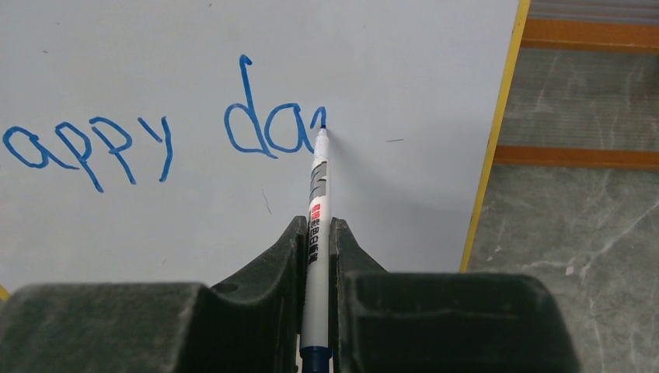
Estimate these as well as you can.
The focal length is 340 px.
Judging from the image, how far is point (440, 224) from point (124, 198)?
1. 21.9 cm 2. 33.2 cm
1.
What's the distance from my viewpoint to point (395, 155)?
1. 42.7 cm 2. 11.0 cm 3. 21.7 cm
3.
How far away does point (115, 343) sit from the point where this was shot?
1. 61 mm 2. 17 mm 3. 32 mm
3.
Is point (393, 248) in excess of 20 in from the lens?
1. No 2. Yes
1.
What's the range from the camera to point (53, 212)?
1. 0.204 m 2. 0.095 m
1.
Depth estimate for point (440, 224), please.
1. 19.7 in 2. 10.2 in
2.
